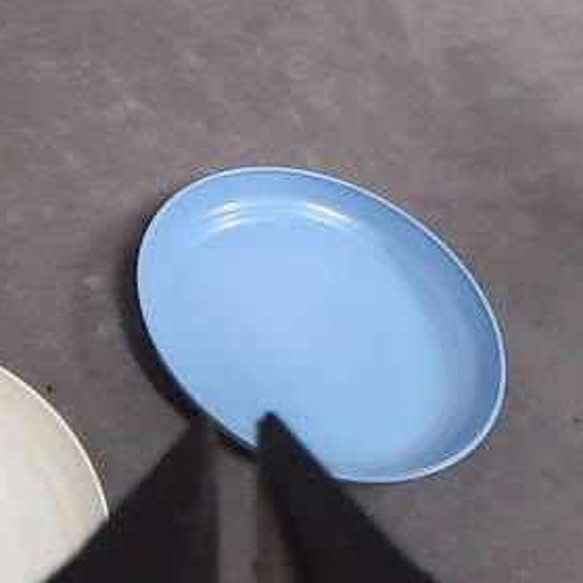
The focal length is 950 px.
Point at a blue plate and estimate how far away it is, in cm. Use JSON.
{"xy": [299, 299], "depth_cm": 51.3}
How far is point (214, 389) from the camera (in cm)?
45.4
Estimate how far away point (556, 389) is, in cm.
53.4
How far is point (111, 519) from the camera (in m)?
0.09
